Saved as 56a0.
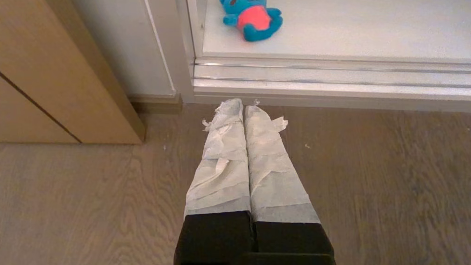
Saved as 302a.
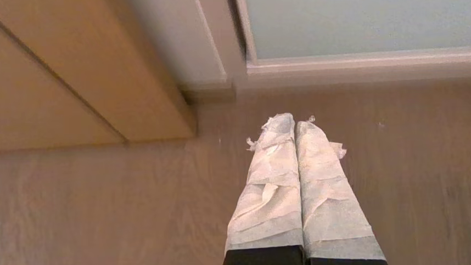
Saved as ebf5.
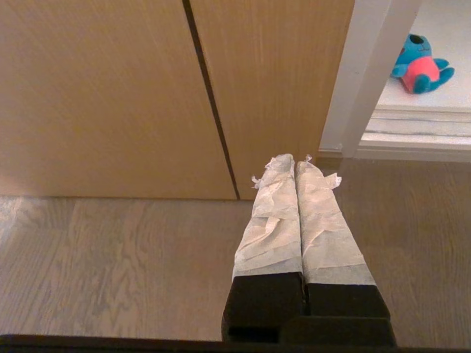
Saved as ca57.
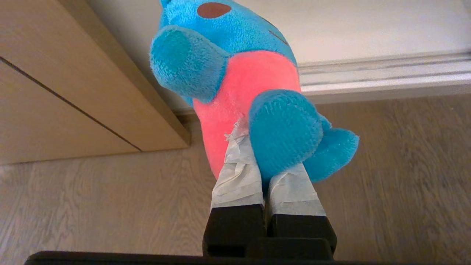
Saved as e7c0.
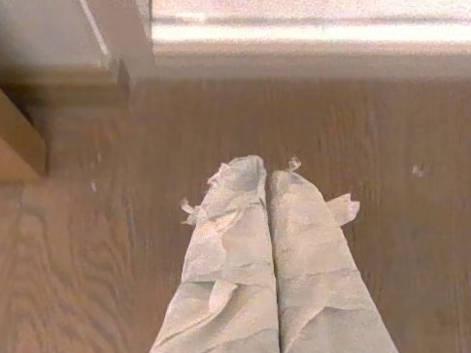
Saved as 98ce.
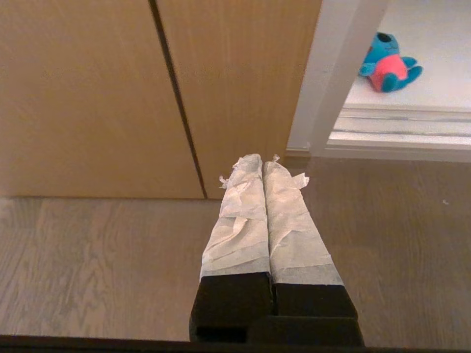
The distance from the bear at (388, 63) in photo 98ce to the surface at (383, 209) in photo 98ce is 33cm.
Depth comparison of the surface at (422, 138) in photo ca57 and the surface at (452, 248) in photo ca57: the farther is the surface at (422, 138) in photo ca57.
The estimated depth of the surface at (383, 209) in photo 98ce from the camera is 72cm.
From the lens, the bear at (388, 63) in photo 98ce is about 71cm away.
